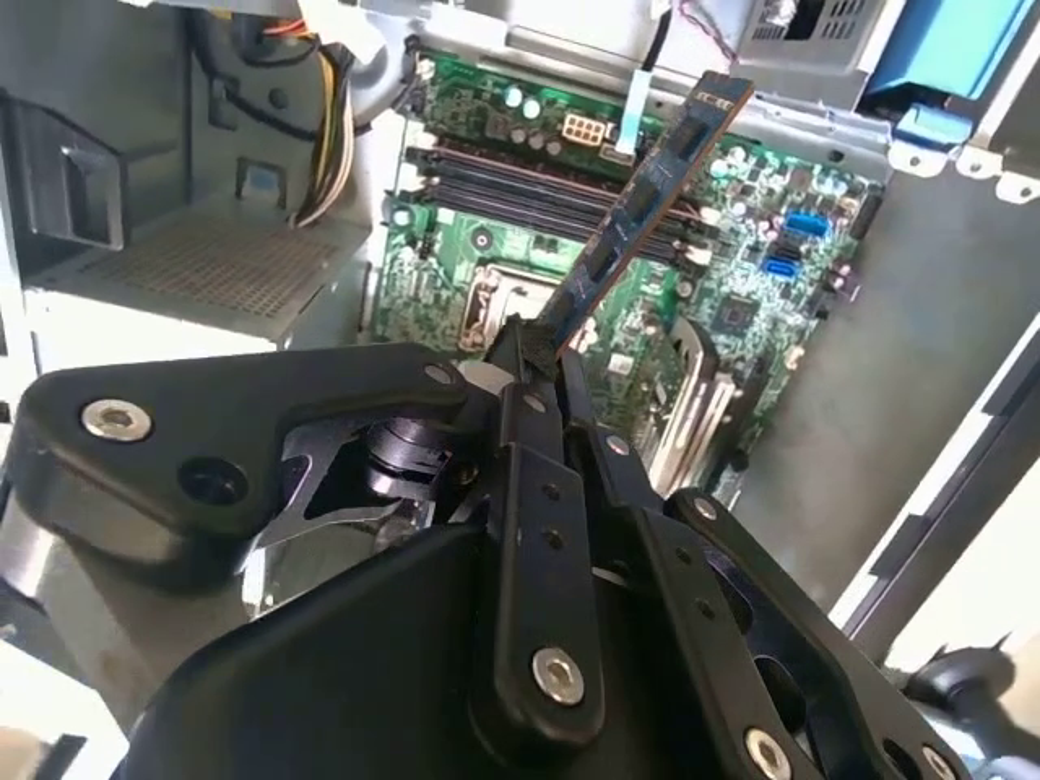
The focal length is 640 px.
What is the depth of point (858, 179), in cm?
32.6
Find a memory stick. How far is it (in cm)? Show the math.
Position in the image: (650, 194)
Edge pixels: (552, 332), (732, 78)
Apparent size = √((732 − 552)² + (332 − 78)²) = 311 px
Physical size ≈ 6.8 cm
Distance from the camera = focal length × physical size / apparent size = 640 × 6.8 / 311 = 14.0 cm
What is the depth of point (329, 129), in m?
0.320
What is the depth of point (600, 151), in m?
0.315
